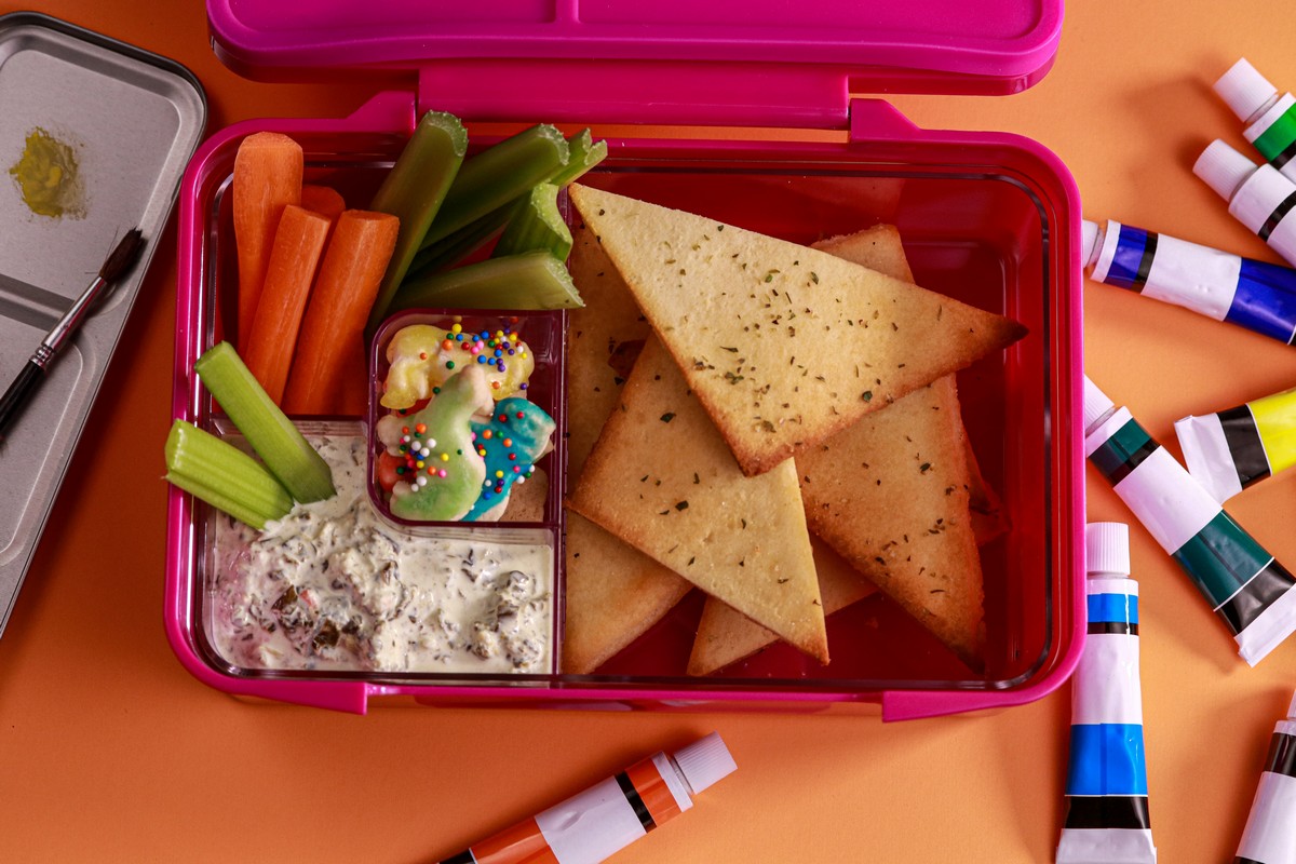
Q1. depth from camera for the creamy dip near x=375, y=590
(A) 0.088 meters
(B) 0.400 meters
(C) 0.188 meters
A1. (B)

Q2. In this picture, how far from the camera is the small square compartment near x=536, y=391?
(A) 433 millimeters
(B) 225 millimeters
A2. (A)

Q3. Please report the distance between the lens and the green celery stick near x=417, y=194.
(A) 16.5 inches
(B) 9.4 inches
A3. (A)

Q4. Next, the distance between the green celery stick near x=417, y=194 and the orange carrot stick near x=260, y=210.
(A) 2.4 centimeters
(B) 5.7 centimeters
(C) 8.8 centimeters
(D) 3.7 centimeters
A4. (D)

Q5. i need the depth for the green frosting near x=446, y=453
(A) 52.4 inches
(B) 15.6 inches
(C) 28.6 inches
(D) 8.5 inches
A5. (B)

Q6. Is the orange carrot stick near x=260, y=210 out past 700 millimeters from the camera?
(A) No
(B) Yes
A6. (A)

